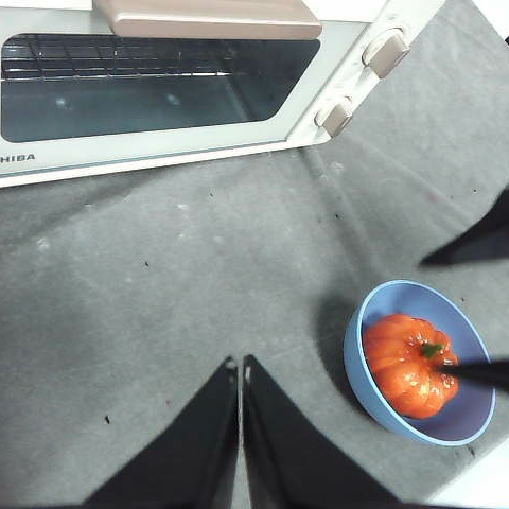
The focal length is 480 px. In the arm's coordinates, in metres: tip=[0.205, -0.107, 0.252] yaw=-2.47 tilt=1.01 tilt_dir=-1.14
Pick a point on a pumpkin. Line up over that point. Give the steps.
Pumpkin: at (404, 349)
Where the gripper would land: (113, 504)
Error right in the picture ≈ 0.205 m
Error up in the picture ≈ 0.113 m
Picture right, in the arm's axes = (cos(yaw), sin(yaw)) = (cos(-2.47), sin(-2.47)) = (-0.783, -0.622)
Picture up, in the arm's axes = (-sin(yaw), cos(yaw)) = (0.622, -0.783)
Move = error right × picture right + error up × picture up = 0.205 × (-0.783, -0.622) + 0.113 × (0.622, -0.783) = (-0.090, -0.216) m
Target = tip + move = (0.205, -0.107) + (-0.090, -0.216) = (0.115, -0.323) m
Length of the move = √((-0.090)² + (-0.216)²) = 0.234 m
Lined up before moving (within 0.02 m)? 0.234 ≥ 0.02, so no
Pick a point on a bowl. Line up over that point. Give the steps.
Bowl: at (462, 419)
Where the gripper would land: (113, 504)
Error right in the picture ≈ 0.266 m
Error up in the picture ≈ 0.070 m
Picture right, in the arm's axes = (cos(yaw), sin(yaw)) = (cos(-2.47), sin(-2.47)) = (-0.783, -0.622)
Picture up, in the arm's axes = (-sin(yaw), cos(yaw)) = (0.622, -0.783)
Move = error right × picture right + error up × picture up = 0.266 × (-0.783, -0.622) + 0.070 × (0.622, -0.783) = (-0.165, -0.220) m
Target = tip + move = (0.205, -0.107) + (-0.165, -0.220) = (0.040, -0.327) m
Length of the move = √((-0.165)² + (-0.220)²) = 0.275 m
Lined up before moving (within 0.02 m)? 0.275 ≥ 0.02, so no
